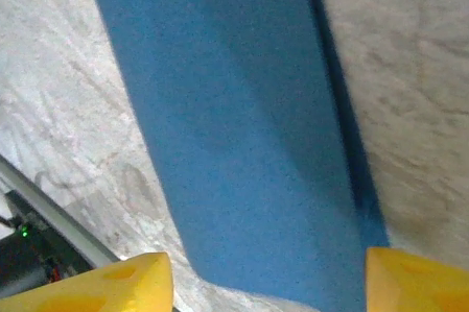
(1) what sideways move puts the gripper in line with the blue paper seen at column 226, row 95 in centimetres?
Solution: Left: 1.1 cm.
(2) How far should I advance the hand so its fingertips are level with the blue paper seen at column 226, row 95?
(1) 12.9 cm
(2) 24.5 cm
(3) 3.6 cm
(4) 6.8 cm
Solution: 3
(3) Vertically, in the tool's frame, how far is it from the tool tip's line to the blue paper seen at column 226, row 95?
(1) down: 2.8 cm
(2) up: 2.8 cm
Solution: 2
